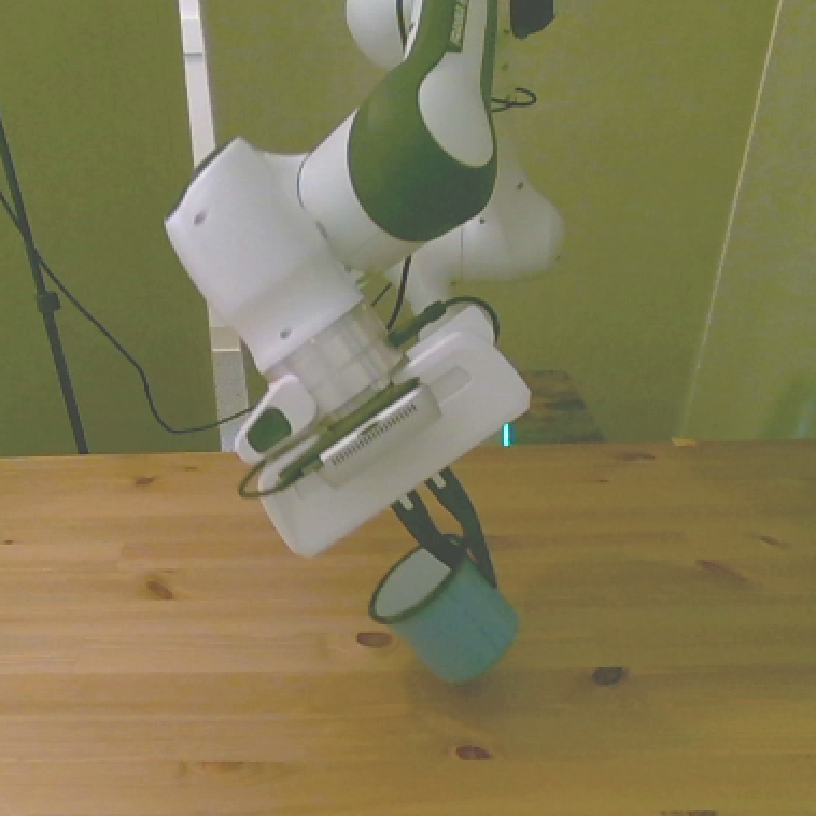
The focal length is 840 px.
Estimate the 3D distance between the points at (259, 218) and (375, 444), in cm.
16.5
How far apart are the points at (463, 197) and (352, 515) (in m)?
0.219
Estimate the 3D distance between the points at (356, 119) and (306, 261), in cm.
8.8
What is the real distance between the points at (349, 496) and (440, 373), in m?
0.104
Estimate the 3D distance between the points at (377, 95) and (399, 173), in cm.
4.8
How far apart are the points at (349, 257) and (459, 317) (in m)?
0.084
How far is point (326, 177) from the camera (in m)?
0.538
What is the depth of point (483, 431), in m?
0.574
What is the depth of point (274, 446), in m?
0.561
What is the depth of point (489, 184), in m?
0.523
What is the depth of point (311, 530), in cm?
59.3
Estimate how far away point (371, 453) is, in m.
0.578
